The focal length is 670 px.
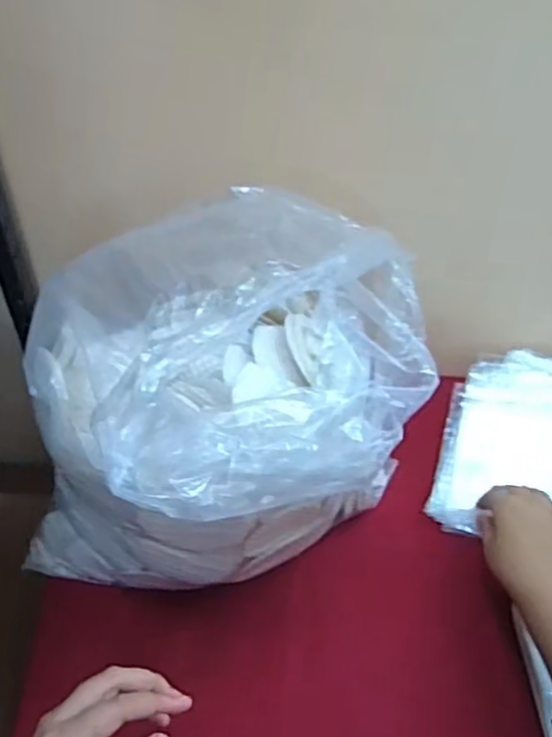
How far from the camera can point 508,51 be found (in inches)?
30.98

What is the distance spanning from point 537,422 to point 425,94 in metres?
0.40

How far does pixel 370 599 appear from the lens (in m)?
0.58

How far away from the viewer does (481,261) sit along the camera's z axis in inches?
32.77

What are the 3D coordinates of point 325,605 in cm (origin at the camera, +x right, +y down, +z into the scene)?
(4.3, 21.5, 57.2)

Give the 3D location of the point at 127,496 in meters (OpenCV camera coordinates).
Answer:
(-0.078, 0.070, 0.342)

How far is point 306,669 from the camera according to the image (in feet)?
1.75

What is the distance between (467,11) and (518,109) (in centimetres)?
11.7

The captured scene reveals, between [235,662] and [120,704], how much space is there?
204 mm

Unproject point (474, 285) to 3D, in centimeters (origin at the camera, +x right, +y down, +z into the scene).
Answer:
(23.4, -8.7, 83.9)

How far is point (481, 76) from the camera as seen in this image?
80.5 centimetres

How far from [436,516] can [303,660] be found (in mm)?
198

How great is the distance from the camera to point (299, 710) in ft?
1.68

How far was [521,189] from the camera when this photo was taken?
80.6 centimetres

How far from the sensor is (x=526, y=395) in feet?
2.27

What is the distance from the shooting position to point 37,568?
58.4 cm

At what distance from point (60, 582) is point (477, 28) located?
720mm
